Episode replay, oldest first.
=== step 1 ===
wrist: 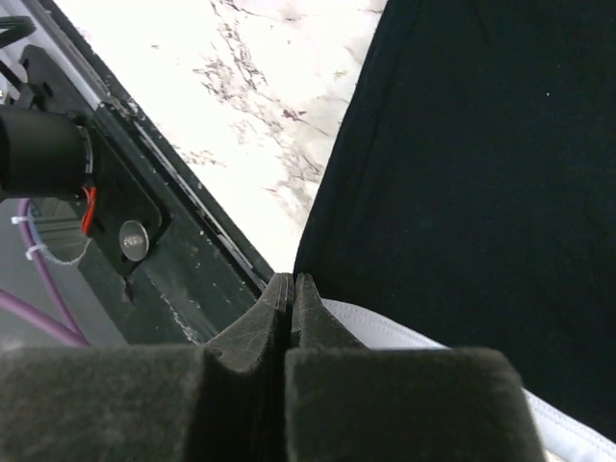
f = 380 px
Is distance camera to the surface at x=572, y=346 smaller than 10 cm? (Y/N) N
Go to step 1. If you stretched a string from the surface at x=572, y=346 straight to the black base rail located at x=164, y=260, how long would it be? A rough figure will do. They're about 25 cm apart.
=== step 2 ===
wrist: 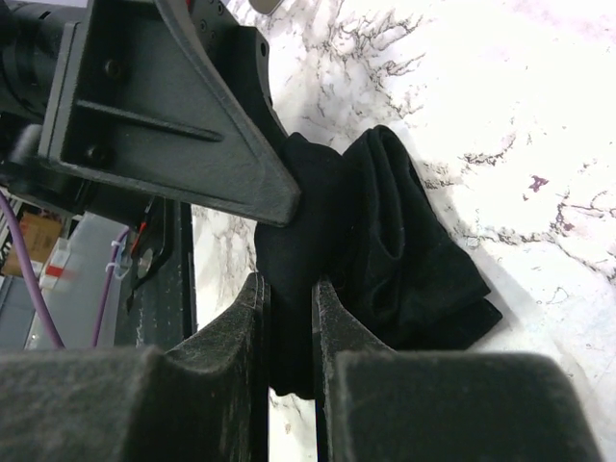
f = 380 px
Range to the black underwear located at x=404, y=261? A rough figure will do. That's 14 cm.
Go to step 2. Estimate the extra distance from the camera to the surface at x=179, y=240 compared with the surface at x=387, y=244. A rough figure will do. It's 20 cm farther away.
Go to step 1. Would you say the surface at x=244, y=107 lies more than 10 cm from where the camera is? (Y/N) Y
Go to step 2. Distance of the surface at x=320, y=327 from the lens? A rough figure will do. Around 9 cm.
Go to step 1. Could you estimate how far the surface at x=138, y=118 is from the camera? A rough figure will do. Roughly 27 cm from the viewpoint.
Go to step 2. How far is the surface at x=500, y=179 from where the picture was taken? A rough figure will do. About 13 cm from the camera.
